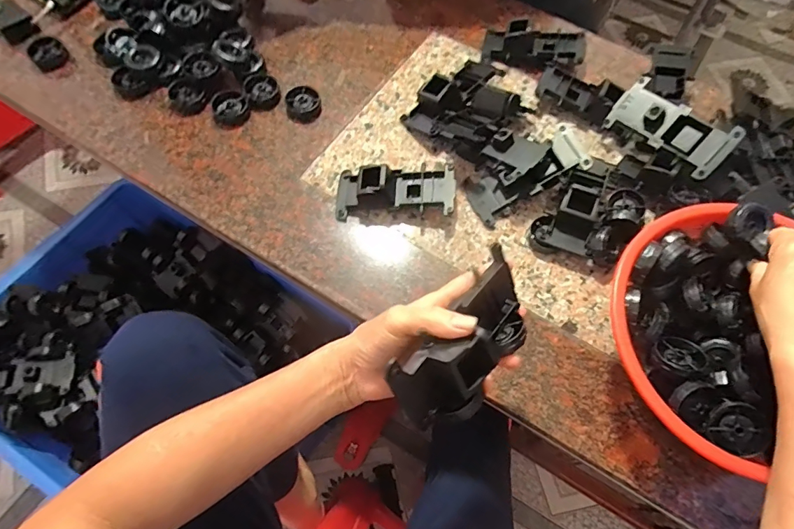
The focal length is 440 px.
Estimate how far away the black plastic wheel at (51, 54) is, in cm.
62.8
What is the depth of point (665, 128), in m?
0.544
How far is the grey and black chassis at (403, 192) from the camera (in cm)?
55.0
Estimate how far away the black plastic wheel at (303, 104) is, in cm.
61.5
